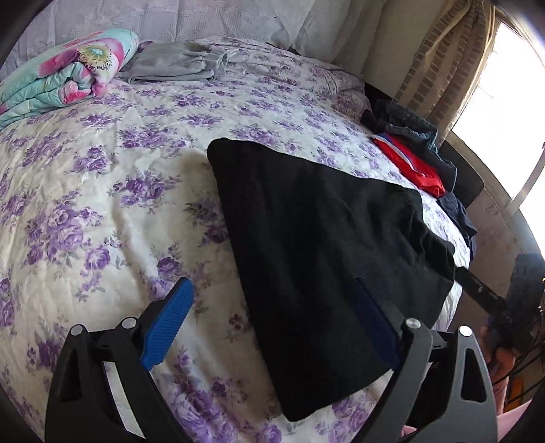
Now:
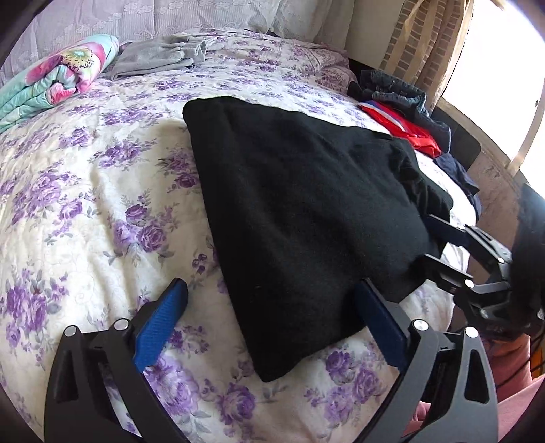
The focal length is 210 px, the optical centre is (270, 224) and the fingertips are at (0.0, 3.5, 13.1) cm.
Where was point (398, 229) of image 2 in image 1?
[401, 290]
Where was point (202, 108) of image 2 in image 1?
[230, 153]
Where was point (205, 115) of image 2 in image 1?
[233, 162]
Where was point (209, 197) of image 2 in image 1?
[238, 254]
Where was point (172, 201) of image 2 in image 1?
[204, 258]
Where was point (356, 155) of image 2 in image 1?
[371, 211]
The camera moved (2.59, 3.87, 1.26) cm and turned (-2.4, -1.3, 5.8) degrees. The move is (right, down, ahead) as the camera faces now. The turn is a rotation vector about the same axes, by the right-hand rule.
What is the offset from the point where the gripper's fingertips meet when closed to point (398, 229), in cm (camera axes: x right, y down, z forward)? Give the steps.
In image 1: (401, 290)
Lens distortion: too large to triangulate
Depth ≈ 13.7 cm
Right of the camera ≈ 9.5 cm
Down from the camera ≈ 0.4 cm
Offset = (right, down, depth) - fingertips = (9.5, 0.4, 13.7) - (0.0, 3.5, 13.1) = (9.5, -3.1, 0.6) cm
If I closed now, would that point be between the fingertips? no
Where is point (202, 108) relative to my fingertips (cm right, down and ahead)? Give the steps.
In image 1: (230, 153)
Lens distortion: too large to triangulate
Depth ≈ 16.6 cm
Right of the camera ≈ -6.3 cm
Down from the camera ≈ -10.7 cm
Offset = (right, down, depth) - fingertips = (-6.3, -10.7, 16.6) - (0.0, 3.5, 13.1) = (-6.3, -14.2, 3.5) cm
If I closed now, would that point be between the fingertips? no
